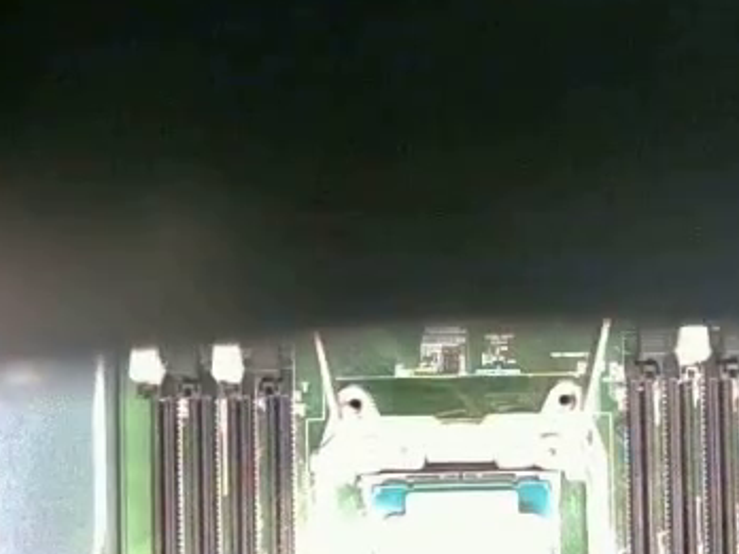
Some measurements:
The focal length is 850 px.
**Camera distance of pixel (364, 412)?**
About 21.0 cm.

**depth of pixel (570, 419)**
About 21.4 cm.

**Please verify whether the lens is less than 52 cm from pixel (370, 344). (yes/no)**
Yes.

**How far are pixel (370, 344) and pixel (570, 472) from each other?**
About 6.1 cm.

